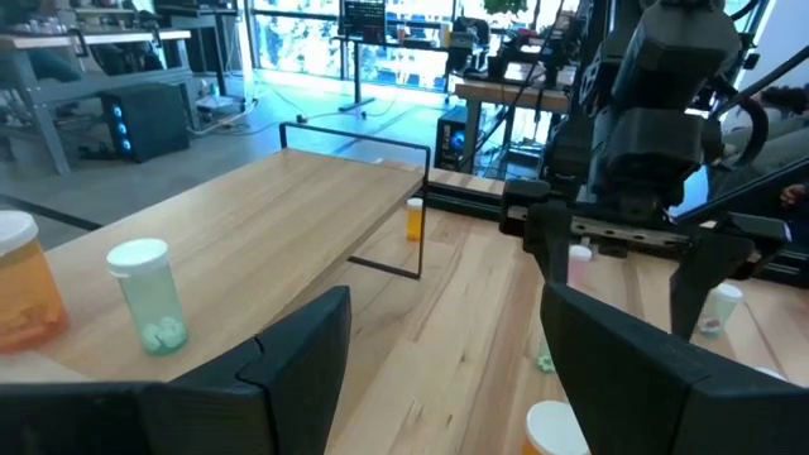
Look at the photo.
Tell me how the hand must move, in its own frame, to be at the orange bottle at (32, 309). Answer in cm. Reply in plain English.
For the tool tip to get to the orange bottle at (32, 309), move it 21.7 centimeters left, 6.1 centimeters down and 9.7 centimeters forward.
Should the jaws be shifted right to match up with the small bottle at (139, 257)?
no
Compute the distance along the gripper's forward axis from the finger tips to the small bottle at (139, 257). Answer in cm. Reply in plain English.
Measured along the approach axis, the fingertips are short of the small bottle at (139, 257) by 9.6 centimeters.
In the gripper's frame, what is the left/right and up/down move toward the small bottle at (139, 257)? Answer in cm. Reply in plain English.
In the end effector's frame, pointing the fingers straight at the small bottle at (139, 257) calls for a shift of 15.0 centimeters left and 2.9 centimeters down.
